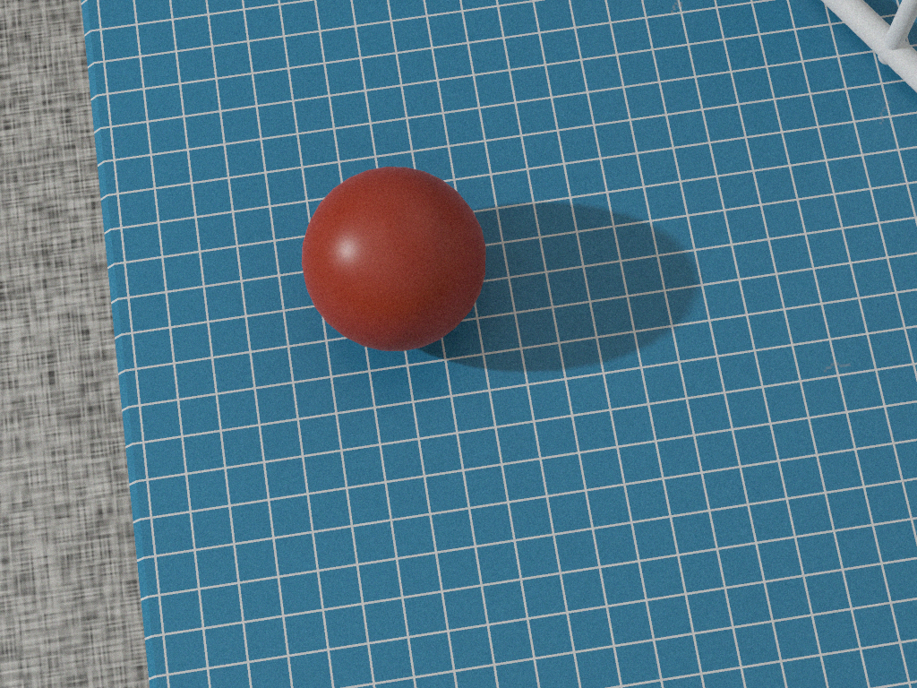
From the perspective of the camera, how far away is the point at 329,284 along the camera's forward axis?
1.336 feet

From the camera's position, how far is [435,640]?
41.6 cm

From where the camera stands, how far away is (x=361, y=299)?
0.404 metres

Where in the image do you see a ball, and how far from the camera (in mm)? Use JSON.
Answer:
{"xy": [394, 258], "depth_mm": 401}

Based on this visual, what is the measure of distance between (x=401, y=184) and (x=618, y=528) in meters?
0.095

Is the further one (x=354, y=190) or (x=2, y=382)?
(x=2, y=382)

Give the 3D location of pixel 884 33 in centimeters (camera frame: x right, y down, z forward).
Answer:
(10.7, -7.8, 45.4)

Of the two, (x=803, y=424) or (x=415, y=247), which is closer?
(x=415, y=247)

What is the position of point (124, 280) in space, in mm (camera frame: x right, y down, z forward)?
(-81, -15, 444)

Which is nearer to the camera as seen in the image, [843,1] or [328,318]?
[328,318]

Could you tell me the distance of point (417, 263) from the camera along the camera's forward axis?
40.2cm

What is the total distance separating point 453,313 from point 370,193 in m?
0.033

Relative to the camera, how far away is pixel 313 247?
41.0 cm

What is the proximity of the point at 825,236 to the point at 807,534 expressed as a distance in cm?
7.5

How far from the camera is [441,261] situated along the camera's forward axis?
40.4 cm

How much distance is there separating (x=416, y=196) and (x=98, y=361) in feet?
3.173

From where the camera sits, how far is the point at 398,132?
0.456m

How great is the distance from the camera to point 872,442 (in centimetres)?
43.0
